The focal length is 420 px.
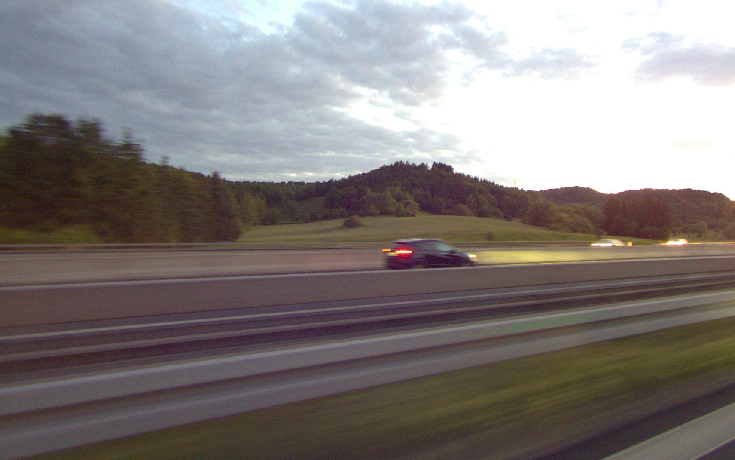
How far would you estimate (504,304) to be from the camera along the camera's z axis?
7.66 meters

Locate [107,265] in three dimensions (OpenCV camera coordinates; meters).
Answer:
(-9.41, 1.24, 15.71)

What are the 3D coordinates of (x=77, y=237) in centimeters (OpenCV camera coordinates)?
(-3770, 88, 5643)

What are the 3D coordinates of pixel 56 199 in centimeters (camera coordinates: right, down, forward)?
(-4538, -424, 6353)

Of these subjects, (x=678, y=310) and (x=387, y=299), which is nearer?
(x=387, y=299)

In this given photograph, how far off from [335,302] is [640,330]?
3.41 m

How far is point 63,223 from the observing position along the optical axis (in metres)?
63.3

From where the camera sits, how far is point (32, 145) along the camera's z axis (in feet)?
211

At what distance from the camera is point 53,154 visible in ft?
207

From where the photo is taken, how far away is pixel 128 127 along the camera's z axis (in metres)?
67.5

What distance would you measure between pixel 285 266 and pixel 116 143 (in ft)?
199

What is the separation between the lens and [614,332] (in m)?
4.12

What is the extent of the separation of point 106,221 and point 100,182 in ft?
21.1

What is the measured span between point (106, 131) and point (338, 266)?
62932mm

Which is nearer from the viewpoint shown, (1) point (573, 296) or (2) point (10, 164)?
(1) point (573, 296)

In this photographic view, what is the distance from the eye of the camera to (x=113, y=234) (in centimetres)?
6287

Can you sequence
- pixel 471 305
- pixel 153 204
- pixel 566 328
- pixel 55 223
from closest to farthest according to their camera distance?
1. pixel 566 328
2. pixel 471 305
3. pixel 55 223
4. pixel 153 204

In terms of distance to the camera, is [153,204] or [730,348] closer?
[730,348]

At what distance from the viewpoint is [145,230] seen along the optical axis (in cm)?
6613

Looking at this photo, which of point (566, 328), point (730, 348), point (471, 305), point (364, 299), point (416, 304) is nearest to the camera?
point (364, 299)

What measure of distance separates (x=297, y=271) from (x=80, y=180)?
57222mm

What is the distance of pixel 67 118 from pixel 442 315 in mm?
77247

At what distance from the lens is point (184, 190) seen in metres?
80.2
